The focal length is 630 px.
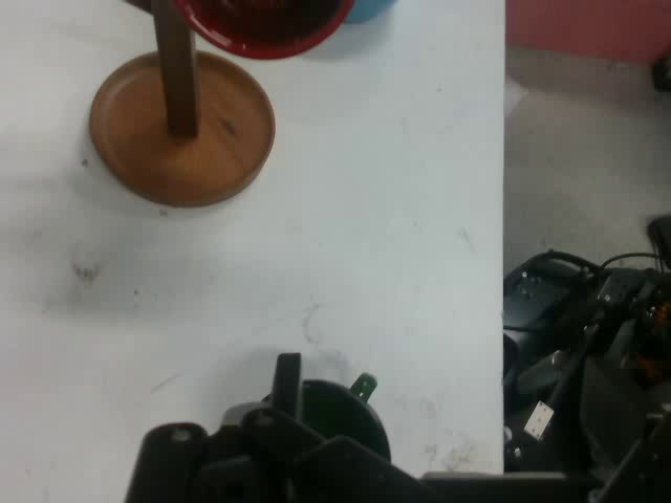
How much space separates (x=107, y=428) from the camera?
43.4cm

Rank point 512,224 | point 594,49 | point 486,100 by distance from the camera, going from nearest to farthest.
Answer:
point 486,100 → point 512,224 → point 594,49

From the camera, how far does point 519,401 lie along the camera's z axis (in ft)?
2.99

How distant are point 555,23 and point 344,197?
1.01m

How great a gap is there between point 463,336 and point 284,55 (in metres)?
0.28

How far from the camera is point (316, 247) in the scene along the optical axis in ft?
1.68

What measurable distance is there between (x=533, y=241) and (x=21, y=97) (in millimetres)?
949

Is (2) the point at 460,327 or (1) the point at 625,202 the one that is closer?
(2) the point at 460,327

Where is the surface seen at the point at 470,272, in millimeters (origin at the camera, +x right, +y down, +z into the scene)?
(110, 18, 523)

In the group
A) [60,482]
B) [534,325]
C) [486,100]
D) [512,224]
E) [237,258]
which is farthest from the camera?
[512,224]

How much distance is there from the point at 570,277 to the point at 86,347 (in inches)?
30.89

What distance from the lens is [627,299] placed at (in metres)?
0.83

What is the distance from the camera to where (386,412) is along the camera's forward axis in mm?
467

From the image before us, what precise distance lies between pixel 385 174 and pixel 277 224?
107 millimetres

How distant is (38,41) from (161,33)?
20.6 cm

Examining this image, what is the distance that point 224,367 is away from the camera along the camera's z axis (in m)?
0.46

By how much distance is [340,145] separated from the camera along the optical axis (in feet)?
1.82

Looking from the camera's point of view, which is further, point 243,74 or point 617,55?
point 617,55

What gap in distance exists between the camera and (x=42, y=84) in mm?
537

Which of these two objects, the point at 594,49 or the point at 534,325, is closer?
the point at 534,325

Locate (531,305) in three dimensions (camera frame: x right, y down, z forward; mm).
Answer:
(308, 87, 1008)

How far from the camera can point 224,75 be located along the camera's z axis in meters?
0.54

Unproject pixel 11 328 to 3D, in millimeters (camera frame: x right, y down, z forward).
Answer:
(-229, 55, 452)
